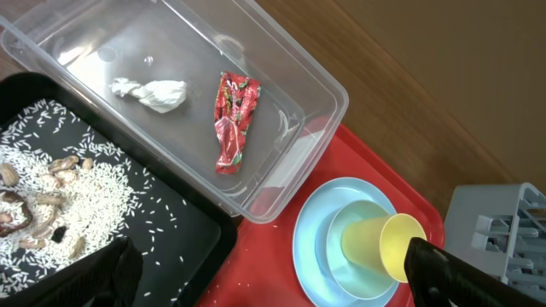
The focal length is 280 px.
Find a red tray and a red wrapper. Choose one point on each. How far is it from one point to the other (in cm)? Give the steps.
Red tray: pixel (254, 281), depth ≈ 33.3 cm
Red wrapper: pixel (240, 88), depth ≈ 36.2 cm
Offset across the image ≈ 24.1 cm
Depth offset = 36.2 - 33.3 = 2.9 cm
Total distance = √(offset across the image² + depth offset²) = √(24.1² + 2.9²) = 24.3 cm
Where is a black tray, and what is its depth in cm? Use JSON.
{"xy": [201, 240], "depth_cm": 32.0}
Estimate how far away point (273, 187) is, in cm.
30.3
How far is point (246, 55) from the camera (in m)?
0.377
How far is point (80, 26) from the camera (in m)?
0.320
